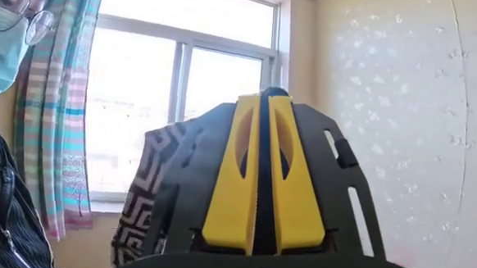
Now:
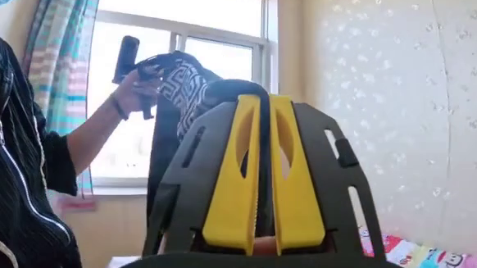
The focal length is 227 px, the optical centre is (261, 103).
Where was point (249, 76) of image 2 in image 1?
[257, 89]
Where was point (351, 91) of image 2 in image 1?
[364, 113]
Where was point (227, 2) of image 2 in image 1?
[236, 10]
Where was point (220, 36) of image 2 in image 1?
[228, 46]
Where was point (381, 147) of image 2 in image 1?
[392, 175]
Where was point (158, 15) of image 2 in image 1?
[163, 21]
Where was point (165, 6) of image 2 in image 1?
[171, 12]
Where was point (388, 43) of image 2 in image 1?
[408, 66]
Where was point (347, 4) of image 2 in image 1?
[365, 20]
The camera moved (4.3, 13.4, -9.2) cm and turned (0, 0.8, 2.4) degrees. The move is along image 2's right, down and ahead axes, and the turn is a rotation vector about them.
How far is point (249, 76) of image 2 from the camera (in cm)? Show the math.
In image 1: (257, 89)
Lens distortion: small
With the camera's turn undone = (257, 89) rotated by (0, -0.8, -2.4) degrees = (253, 89)
Shift in y = 89 - 76 = 13 px
Pixels from centre = 89 - 103 = -14 px
Depth = (focal length · move down - pixels from centre · move ahead) / shift = (227 · 13.4 - (-14) · (-9.2)) / 13 = (3041.8 - 128.8) / 13 = 2913 / 13 = 224.1 cm
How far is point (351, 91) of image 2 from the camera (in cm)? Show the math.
In image 1: (364, 113)
Lens distortion: too large to triangulate
Estimated depth ≈ 167.1 cm
